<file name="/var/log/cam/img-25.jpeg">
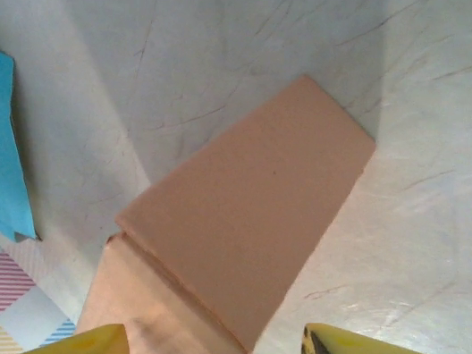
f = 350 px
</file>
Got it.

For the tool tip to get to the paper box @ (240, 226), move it 0.006 metres right, 0.030 metres up and 0.010 metres forward.
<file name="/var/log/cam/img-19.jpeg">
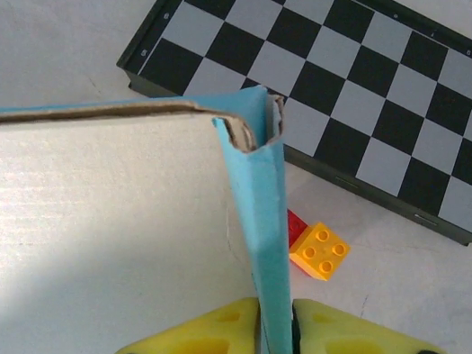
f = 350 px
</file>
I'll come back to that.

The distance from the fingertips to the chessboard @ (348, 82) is 0.262 metres.
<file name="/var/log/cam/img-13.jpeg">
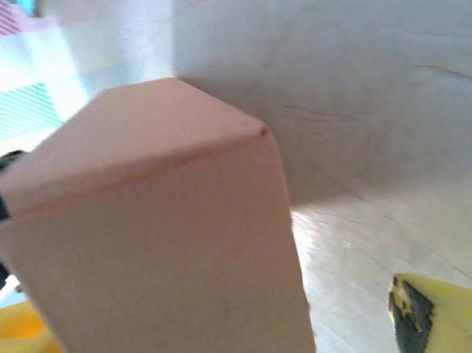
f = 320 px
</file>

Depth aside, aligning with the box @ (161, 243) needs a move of 0.023 metres left and 0.025 metres up.
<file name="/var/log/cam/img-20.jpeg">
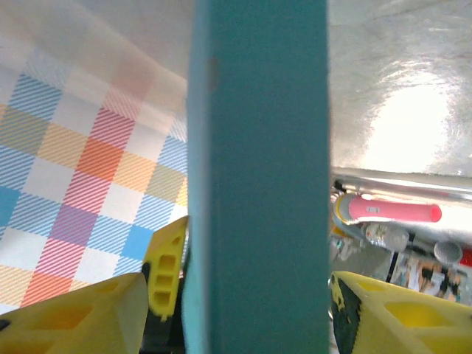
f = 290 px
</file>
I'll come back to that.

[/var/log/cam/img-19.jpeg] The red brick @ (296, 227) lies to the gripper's right.
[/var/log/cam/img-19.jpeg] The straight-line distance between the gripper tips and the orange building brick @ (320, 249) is 0.174 metres.
